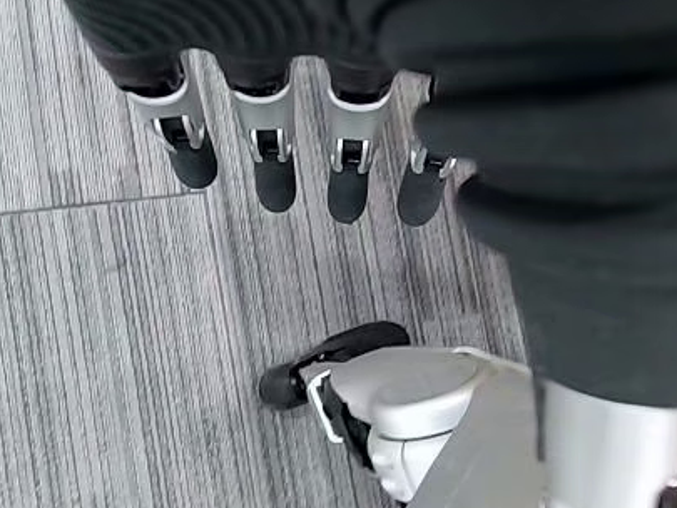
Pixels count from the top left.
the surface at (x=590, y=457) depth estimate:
7.8 cm
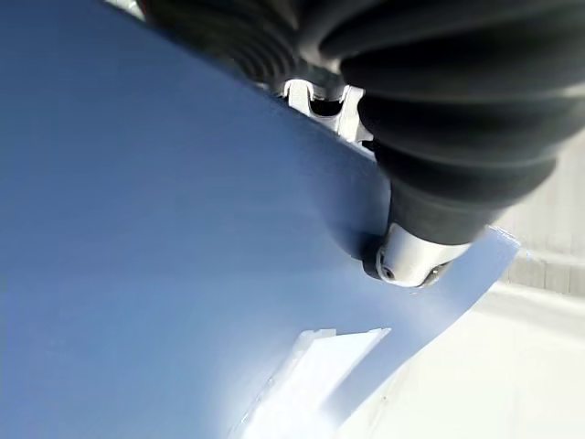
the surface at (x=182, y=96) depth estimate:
7.0 cm
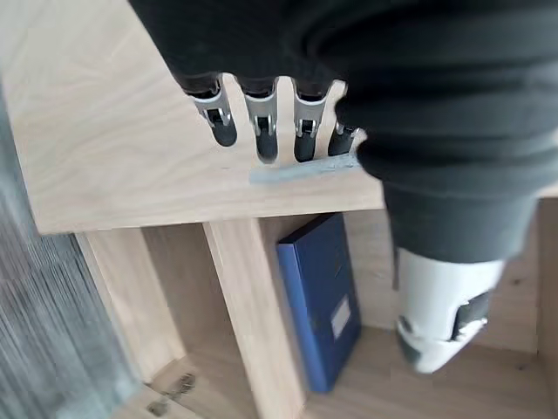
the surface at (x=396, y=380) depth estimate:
43.8 cm
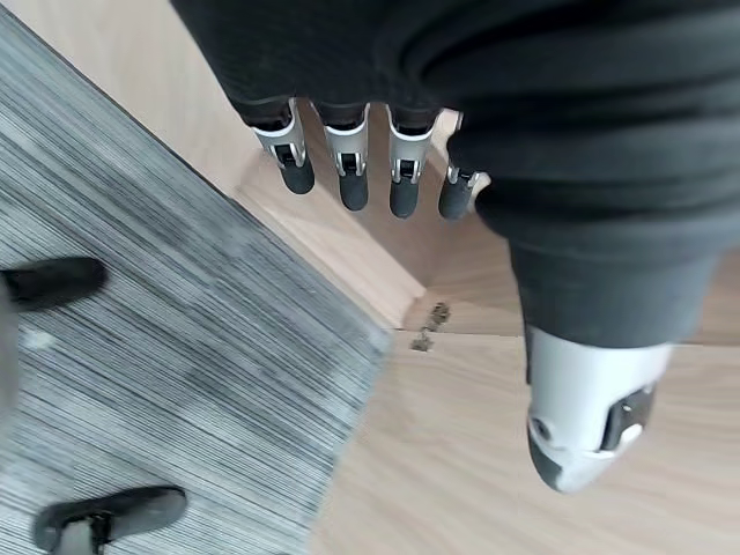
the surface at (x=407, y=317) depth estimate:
69.2 cm
